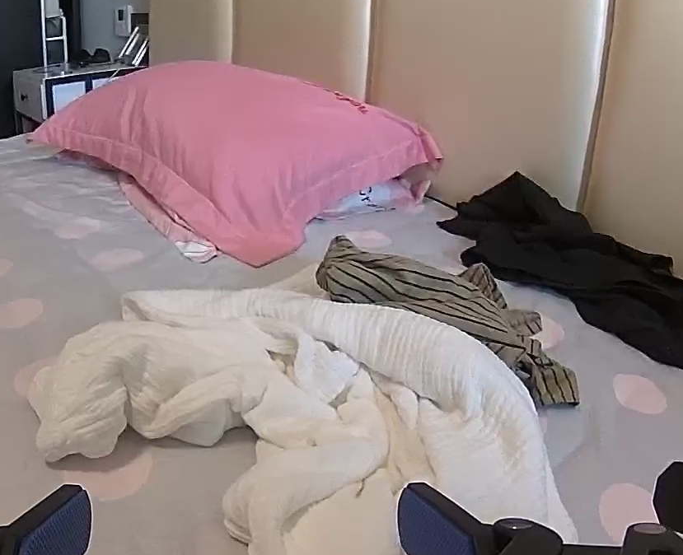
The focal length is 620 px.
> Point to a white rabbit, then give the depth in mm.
Can't see any white rabbit.
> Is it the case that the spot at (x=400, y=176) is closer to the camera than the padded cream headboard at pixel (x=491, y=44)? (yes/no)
No.
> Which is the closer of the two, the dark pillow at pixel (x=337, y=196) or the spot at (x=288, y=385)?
Dark pillow not visible.
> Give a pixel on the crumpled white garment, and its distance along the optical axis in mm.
(x=326, y=408), 471mm
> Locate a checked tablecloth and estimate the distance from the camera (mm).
Checked tablecloth not visible.
